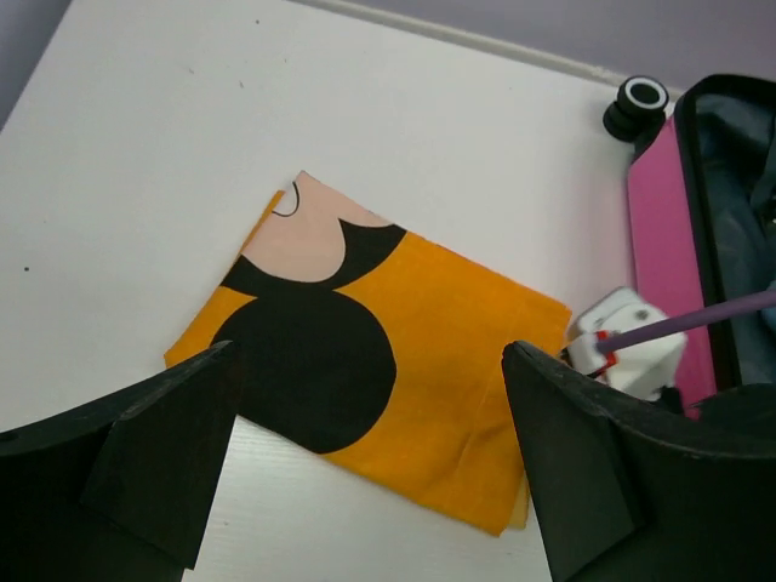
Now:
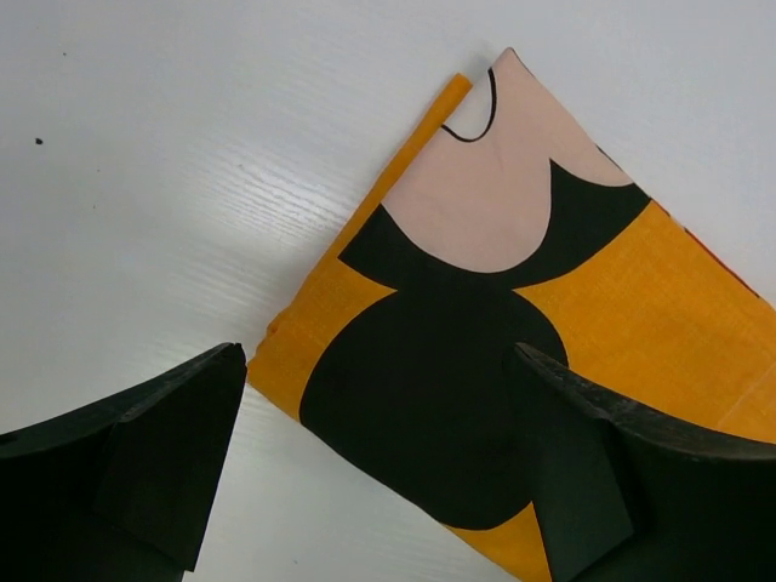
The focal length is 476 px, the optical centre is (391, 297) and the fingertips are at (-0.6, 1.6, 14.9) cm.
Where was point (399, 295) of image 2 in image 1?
[259, 300]
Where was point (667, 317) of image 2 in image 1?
[440, 292]
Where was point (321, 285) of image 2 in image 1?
[211, 301]
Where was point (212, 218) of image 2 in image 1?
[146, 275]
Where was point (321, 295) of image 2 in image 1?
[211, 305]
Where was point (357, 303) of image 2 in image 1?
[232, 307]
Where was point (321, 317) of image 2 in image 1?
[212, 318]
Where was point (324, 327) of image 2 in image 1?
[215, 325]
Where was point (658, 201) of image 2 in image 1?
[411, 231]
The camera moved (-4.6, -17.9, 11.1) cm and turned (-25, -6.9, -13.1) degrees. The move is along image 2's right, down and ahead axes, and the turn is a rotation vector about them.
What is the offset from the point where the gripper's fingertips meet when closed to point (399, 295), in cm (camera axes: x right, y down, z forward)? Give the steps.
In image 1: (259, 300)
Lens distortion: small
Corrected for the turn = (259, 300) rotated by (25, 6.9, 13.1) degrees = (337, 56)
Disparity in y = 56 − 295 = -239 px
Pixels from centre = 56 − 297 = -241 px
Depth = (focal length × move down − pixels from centre × move ahead) ÷ disparity = (476 × (-17.9) − (-241) × 11.1) ÷ (-239) = (-8520.4 − (-2675.1)) ÷ (-239) = -5845.3 ÷ (-239) = 24.5 cm
Right of the camera = (x − centre x) × depth ÷ focal length = (399 − 391) × 24.5 ÷ 476 = 0.4 cm
Down from the camera = (y − centre y) × depth ÷ focal length = (295 − 297) × 24.5 ÷ 476 = -0.1 cm
Offset = (right, down, depth) − fingertips = (0.4, -0.1, 24.5) − (-0.6, 1.6, 14.9) = (1.0, -1.7, 9.6) cm
Would closing now pinch that exact spot? no
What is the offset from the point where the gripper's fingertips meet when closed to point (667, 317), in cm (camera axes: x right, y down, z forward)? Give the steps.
In image 1: (440, 292)
Lens distortion: small
Corrected for the turn = (440, 292) rotated by (25, 6.9, 13.1) degrees = (533, 89)
Disparity in y = 89 − 317 = -228 px
Pixels from centre = 89 − 297 = -208 px
Depth = (focal length × move down − pixels from centre × move ahead) ÷ disparity = (476 × (-17.9) − (-208) × 11.1) ÷ (-228) = (-8520.4 − (-2308.8)) ÷ (-228) = -6211.6 ÷ (-228) = 27.2 cm
Right of the camera = (x − centre x) × depth ÷ focal length = (667 − 391) × 27.2 ÷ 476 = 15.8 cm
Down from the camera = (y − centre y) × depth ÷ focal length = (317 − 297) × 27.2 ÷ 476 = 1.1 cm
Offset = (right, down, depth) − fingertips = (15.8, 1.1, 27.2) − (-0.6, 1.6, 14.9) = (16.4, -0.5, 12.3) cm
Would closing now pinch that exact spot? no
